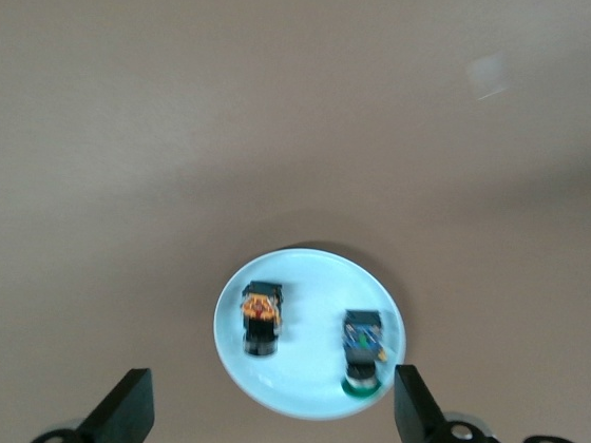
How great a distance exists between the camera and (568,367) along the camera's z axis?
0.39 metres

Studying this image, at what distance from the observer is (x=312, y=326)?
0.42 metres

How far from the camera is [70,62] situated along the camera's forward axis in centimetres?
38.6

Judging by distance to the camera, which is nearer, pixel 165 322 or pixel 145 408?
pixel 145 408

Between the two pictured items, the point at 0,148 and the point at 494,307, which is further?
the point at 0,148

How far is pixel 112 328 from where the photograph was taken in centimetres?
46.6

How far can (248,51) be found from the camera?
0.36m

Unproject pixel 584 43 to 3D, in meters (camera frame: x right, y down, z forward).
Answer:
(0.225, -0.138, 0.311)

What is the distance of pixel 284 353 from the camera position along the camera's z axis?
43.0 centimetres

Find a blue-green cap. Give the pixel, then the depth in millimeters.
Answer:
[363,347], 383 millimeters

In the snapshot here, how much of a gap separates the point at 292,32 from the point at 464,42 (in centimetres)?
14.1

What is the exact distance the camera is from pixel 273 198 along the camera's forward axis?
0.39 meters

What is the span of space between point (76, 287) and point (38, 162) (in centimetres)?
14.0

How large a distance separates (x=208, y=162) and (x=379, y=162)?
0.525ft

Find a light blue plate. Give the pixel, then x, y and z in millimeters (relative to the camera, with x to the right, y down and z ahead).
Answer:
(309, 326), at (15, 107, 417)

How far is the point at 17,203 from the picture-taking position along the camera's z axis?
1.446 ft

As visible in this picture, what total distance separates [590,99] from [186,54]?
34.2 cm

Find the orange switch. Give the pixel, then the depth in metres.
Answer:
(262, 320), 0.391 metres

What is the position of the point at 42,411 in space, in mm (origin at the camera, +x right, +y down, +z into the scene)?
(-321, 242, 521)

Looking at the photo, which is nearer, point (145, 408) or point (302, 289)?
point (145, 408)
